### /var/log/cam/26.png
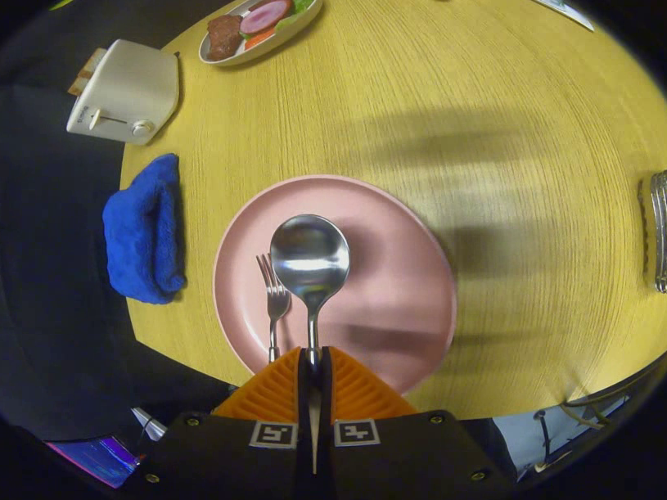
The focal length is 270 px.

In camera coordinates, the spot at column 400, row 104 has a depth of 180 mm.
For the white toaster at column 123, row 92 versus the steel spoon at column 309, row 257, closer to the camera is the steel spoon.
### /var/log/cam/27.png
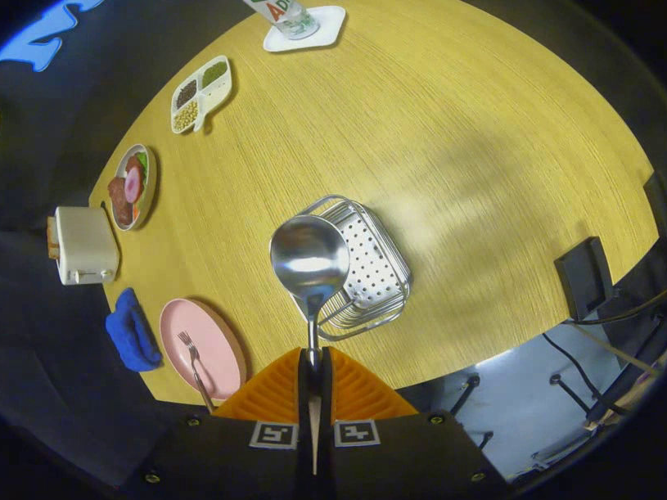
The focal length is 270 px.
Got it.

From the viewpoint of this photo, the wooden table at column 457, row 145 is 238 mm away.
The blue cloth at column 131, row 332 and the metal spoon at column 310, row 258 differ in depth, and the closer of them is the metal spoon.
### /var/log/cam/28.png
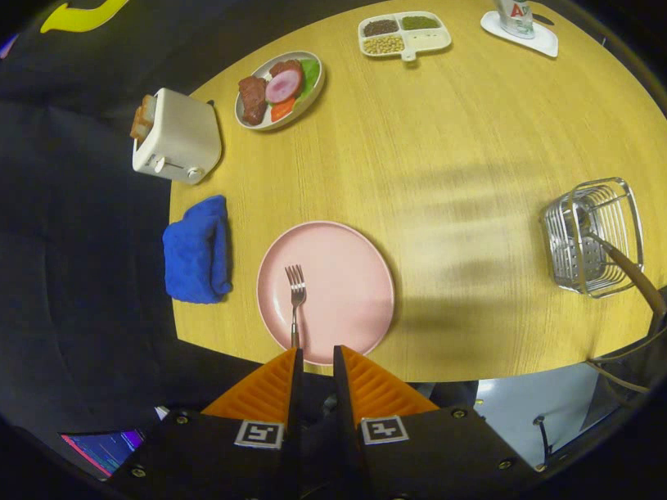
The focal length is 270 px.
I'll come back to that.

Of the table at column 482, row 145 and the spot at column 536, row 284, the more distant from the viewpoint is the table at column 482, row 145.
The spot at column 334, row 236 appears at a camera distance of 336 mm.
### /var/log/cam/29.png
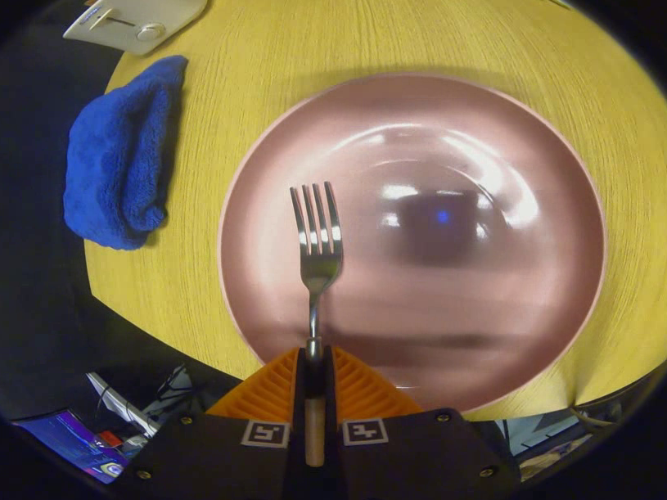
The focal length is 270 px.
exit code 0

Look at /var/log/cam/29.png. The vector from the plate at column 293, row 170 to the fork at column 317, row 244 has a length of 47 mm.
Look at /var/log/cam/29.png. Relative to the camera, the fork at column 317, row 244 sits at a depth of 143 mm.
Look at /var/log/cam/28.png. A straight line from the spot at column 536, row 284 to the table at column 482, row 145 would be 196 mm long.
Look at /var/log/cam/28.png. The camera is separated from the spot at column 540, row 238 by 234 mm.
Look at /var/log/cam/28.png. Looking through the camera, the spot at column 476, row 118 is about 271 mm away.
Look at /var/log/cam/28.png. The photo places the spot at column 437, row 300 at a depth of 287 mm.
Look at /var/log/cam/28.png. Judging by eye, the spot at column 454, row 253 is 282 mm from the camera.
